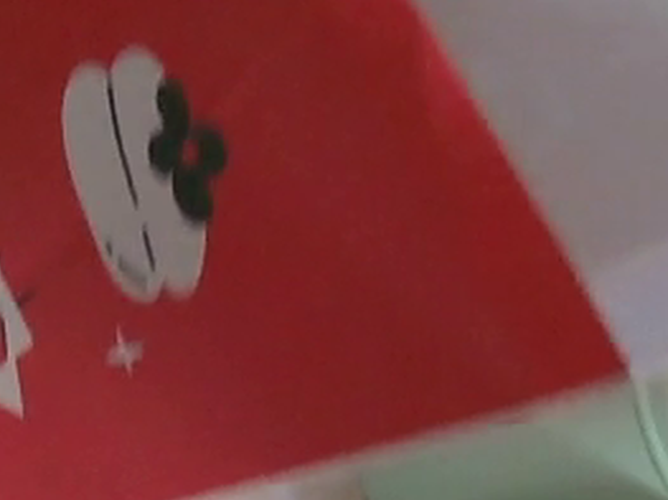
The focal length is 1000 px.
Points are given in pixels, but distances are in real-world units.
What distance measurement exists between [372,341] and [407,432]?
0.51 inches

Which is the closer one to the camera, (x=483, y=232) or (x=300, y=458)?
(x=483, y=232)

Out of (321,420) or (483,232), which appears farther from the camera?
(321,420)

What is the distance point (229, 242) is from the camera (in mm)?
145

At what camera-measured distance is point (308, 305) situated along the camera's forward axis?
13.7 cm

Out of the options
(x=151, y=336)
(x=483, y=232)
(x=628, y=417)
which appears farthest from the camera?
(x=628, y=417)

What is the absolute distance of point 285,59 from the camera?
5.01 inches

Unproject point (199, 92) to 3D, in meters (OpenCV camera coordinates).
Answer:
(-0.019, -0.021, 0.140)

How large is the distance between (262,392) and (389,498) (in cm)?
28.5

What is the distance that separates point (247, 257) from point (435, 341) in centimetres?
3.2

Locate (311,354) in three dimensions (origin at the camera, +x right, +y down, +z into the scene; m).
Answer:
(-0.003, 0.014, 0.141)

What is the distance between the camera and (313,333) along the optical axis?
0.139 m

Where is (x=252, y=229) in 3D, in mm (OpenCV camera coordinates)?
(-11, -3, 140)

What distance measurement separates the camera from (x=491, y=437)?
1.248 ft

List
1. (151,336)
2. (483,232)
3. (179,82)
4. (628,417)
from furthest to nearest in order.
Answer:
(628,417), (151,336), (179,82), (483,232)

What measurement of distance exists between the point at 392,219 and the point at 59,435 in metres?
0.109

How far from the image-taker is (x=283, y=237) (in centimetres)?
13.7

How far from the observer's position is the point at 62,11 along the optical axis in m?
0.157

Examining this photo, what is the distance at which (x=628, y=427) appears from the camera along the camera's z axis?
34.0cm

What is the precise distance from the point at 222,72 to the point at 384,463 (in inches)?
11.93

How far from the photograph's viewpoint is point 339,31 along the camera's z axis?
121 mm

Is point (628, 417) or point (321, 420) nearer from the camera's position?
point (321, 420)

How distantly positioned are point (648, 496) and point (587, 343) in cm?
25.1
